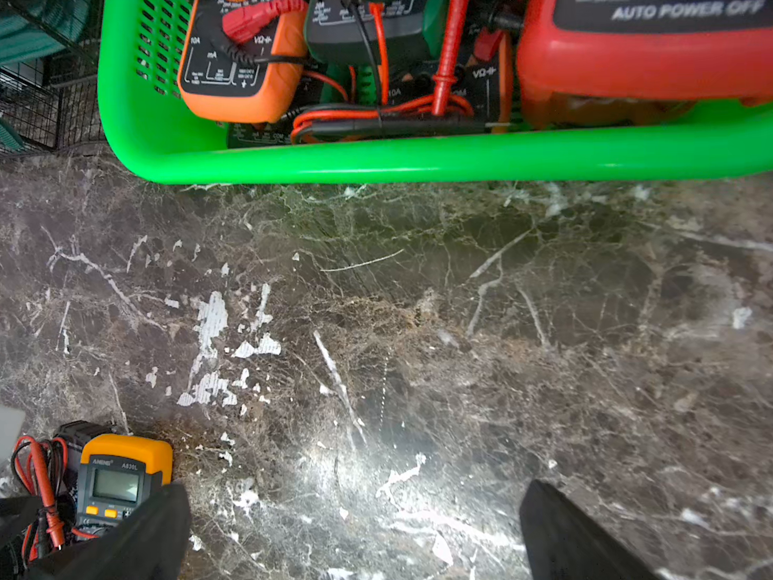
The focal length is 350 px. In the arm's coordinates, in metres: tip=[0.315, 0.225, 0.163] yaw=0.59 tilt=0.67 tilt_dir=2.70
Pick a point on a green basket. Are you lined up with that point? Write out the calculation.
Green basket: pixel (727, 141)
Spot straight below the gripper: (441, 407)
Error right in the image ≈ 0.105 m
Error up in the image ≈ 0.102 m
Image right, in the arm's axes = (cos(yaw), sin(yaw)) = (cos(0.59), sin(0.59)) = (0.831, 0.556)
Image up, in the arm's axes = (-sin(yaw), cos(yaw)) = (-0.556, 0.831)
Move = error right · image right + error up · image up = 0.105 · (0.831, 0.556) + 0.102 · (-0.556, 0.831) = (0.031, 0.143) m
Goal = tip + move = (0.315, 0.225) + (0.031, 0.143) = (0.346, 0.368) m
Length of the move = √(0.031² + 0.143²) = 0.146 m
Lined up (within 0.02 m)? 0.146 ≥ 0.02, so no
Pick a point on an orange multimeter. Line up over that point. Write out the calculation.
Orange multimeter: pixel (236, 86)
Spot straight below the gripper: (441, 407)
Error right in the image ≈ -0.098 m
Error up in the image ≈ 0.176 m
Image right, in the arm's axes = (cos(yaw), sin(yaw)) = (cos(0.59), sin(0.59)) = (0.831, 0.556)
Image up, in the arm's axes = (-sin(yaw), cos(yaw)) = (-0.556, 0.831)
Move = error right · image right + error up · image up = -0.098 · (0.831, 0.556) + 0.176 · (-0.556, 0.831) = (-0.179, 0.092) m
Goal = tip + move = (0.315, 0.225) + (-0.179, 0.092) = (0.136, 0.317) m
Length of the move = √((-0.179)² + 0.092²) = 0.201 m
Already lined up (within 0.02 m)? 0.201 ≥ 0.02, so no
